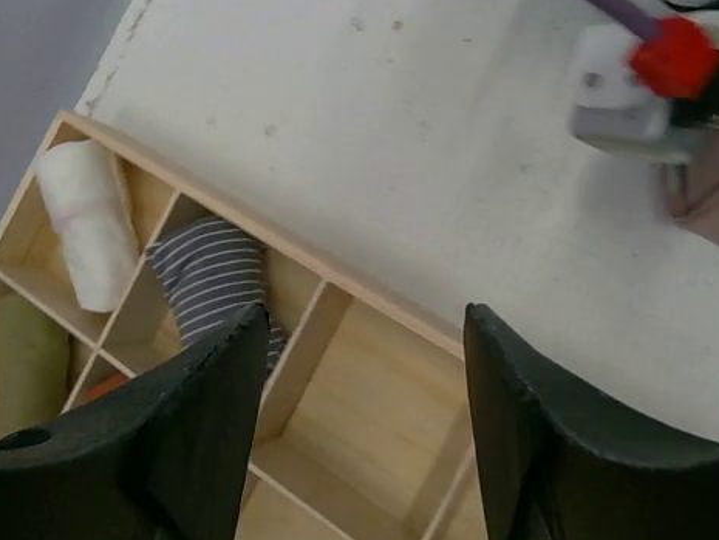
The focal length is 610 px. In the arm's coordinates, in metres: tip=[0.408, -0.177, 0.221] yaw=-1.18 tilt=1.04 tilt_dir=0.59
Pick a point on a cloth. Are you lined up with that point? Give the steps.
Cloth: pixel (79, 177)
Where the gripper would land if it went straight down: (496, 313)
Gap right in the image ≈ -0.249 m
Gap up in the image ≈ 0.084 m
Image right, in the arm's axes = (cos(yaw), sin(yaw)) = (cos(-1.18), sin(-1.18)) = (0.381, -0.925)
Image up, in the arm's axes = (-sin(yaw), cos(yaw)) = (0.925, 0.381)
Move = gap right · image right + gap up · image up = -0.249 · (0.381, -0.925) + 0.084 · (0.925, 0.381) = (-0.017, 0.262) m
New position = tip + move = (0.408, -0.177) + (-0.017, 0.262) = (0.391, 0.085) m
Length of the move = √((-0.017)² + 0.262²) = 0.263 m
Lined up (within 0.02 m)? 0.263 ≥ 0.02, so no
